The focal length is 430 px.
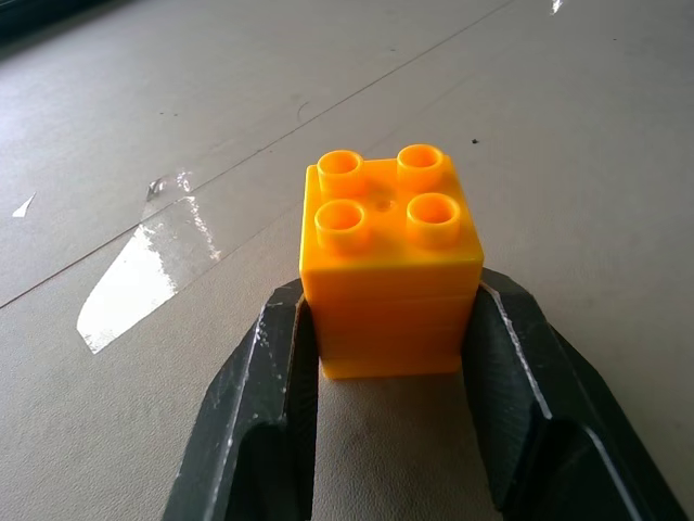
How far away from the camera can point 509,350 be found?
0.067 metres

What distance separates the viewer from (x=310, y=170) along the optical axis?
9.6 cm

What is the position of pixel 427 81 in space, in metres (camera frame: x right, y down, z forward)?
(0.036, -0.080, 0.192)

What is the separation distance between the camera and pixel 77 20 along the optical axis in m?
0.306

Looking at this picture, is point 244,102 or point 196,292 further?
point 244,102

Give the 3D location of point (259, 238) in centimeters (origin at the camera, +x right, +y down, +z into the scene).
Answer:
(-2.8, -0.7, 13.7)

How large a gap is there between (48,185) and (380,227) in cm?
16.1

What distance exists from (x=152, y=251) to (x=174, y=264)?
1.2 centimetres

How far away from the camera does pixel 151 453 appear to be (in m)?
0.093

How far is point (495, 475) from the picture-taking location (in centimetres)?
7.3

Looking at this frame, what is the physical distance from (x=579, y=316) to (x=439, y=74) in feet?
0.451

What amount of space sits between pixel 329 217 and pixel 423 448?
0.050 meters

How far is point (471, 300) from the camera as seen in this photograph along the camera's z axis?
80 mm

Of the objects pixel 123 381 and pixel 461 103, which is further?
pixel 461 103

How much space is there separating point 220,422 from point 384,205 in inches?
1.89

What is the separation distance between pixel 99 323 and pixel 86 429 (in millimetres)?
32

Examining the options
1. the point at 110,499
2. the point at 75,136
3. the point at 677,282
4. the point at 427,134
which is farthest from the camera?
the point at 75,136

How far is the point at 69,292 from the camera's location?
13.1cm

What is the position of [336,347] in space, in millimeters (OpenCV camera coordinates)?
(-2, 19, 95)

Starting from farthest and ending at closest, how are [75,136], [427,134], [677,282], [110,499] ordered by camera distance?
[75,136], [427,134], [677,282], [110,499]

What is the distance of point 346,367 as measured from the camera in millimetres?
96

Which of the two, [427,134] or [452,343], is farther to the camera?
[427,134]

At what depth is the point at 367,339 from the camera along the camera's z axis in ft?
0.297
